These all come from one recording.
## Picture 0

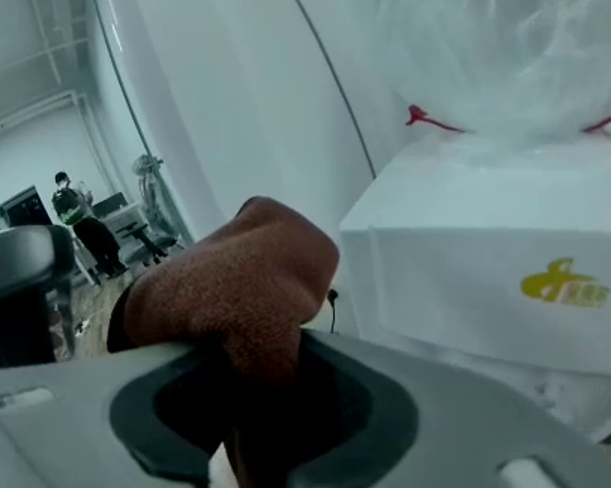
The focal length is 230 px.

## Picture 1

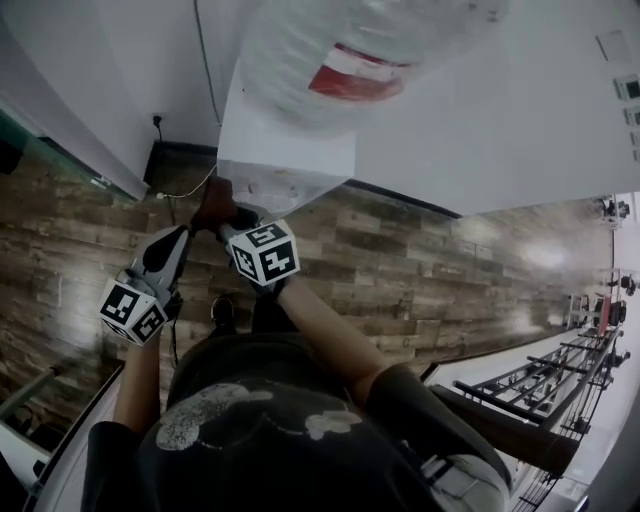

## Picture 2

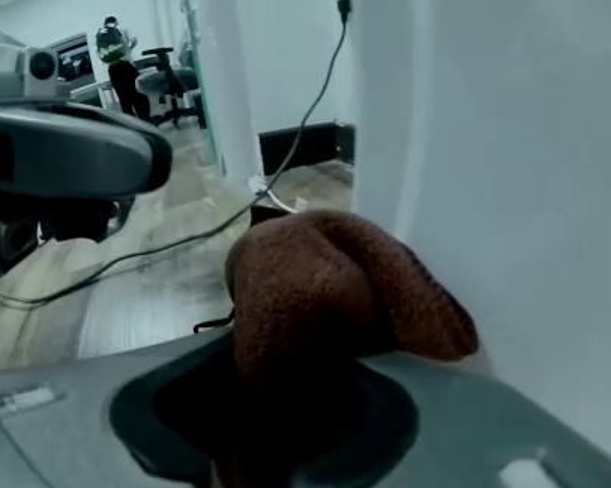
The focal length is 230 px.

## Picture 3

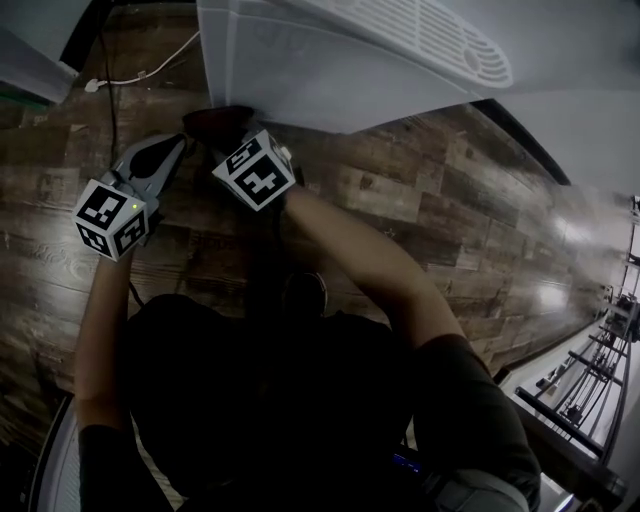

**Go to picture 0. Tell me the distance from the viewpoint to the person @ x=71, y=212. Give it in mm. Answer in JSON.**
{"value_mm": 1940}

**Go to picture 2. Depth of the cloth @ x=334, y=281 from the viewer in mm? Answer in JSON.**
{"value_mm": 84}

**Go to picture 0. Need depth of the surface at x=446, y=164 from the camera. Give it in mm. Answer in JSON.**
{"value_mm": 166}

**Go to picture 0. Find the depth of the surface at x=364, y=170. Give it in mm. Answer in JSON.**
{"value_mm": 461}

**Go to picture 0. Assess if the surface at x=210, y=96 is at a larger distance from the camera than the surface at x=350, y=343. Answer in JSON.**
{"value": true}

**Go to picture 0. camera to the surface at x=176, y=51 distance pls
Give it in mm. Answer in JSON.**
{"value_mm": 364}

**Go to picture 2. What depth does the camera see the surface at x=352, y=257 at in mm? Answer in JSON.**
{"value_mm": 94}

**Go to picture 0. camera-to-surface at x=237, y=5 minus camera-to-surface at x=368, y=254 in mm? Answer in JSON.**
{"value_mm": 182}

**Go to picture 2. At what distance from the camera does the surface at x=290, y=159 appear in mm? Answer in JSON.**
{"value_mm": 537}

